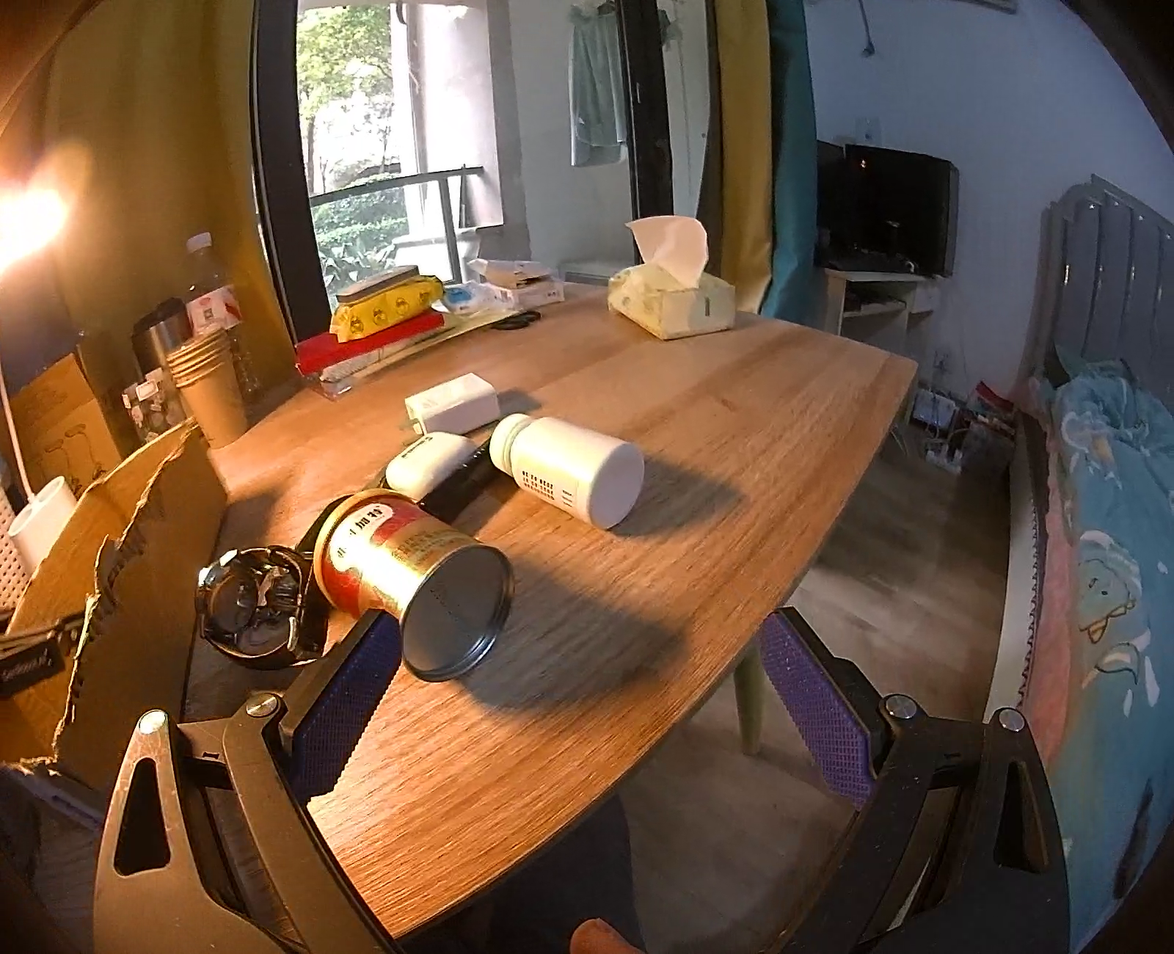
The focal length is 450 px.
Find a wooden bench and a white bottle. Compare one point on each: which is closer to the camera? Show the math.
Wooden bench: at (734, 412), depth ~ 29.9 cm
White bottle: at (566, 470), depth ~ 20.3 cm
Compare the depths: 20.3 < 29.9
Closer to the camera: white bottle
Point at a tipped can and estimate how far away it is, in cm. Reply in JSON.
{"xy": [412, 573], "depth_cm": 13.3}
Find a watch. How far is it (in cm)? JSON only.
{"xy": [257, 602], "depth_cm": 17.4}
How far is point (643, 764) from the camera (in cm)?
13.3
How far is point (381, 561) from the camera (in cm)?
13.9
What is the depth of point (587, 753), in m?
0.131
